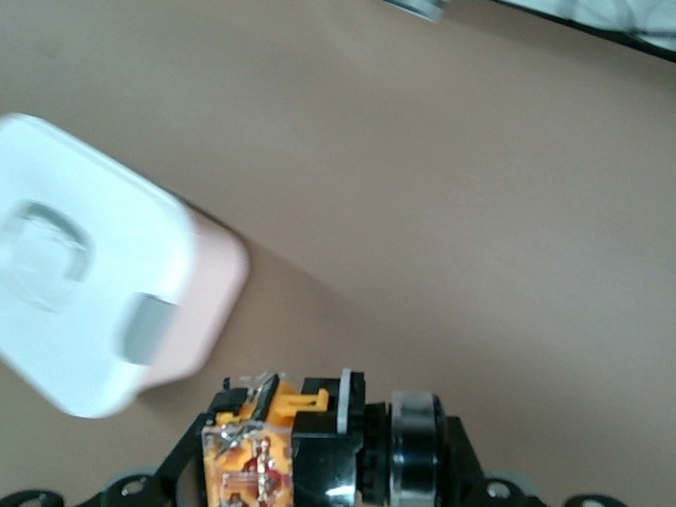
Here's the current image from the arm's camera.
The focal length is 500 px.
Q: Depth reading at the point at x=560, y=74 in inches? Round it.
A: 20 in
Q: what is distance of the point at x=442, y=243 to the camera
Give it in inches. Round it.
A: 21 in
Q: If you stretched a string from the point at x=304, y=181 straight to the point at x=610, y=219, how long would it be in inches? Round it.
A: 13 in
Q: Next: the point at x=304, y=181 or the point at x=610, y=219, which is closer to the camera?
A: the point at x=610, y=219
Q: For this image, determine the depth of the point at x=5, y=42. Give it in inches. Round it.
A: 33 in
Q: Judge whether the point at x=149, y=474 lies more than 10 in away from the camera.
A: no
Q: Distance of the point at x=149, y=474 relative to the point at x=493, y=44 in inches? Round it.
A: 21 in
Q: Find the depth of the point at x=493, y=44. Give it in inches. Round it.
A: 21 in
